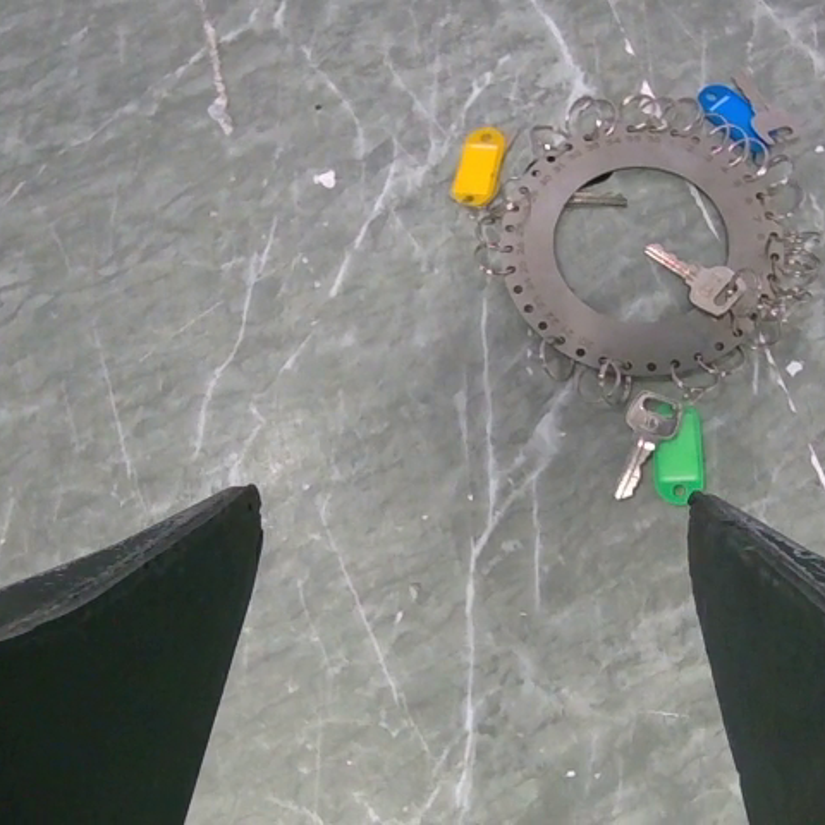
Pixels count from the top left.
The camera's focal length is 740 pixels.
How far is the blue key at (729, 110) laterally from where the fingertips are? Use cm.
Estimate: 12.3 centimeters to the right.
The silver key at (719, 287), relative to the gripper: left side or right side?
Going by the photo, right.
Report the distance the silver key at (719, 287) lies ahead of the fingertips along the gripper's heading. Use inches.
It's 7.7 inches.
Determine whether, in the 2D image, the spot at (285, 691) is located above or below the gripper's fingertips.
In the 2D image, the spot at (285, 691) is below the gripper's fingertips.
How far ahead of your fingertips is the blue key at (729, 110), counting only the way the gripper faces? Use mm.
About 291 millimeters along the axis.
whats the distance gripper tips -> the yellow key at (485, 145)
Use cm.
Approximately 29.1 centimeters.
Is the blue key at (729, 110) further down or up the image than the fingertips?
The blue key at (729, 110) is further up in the image.
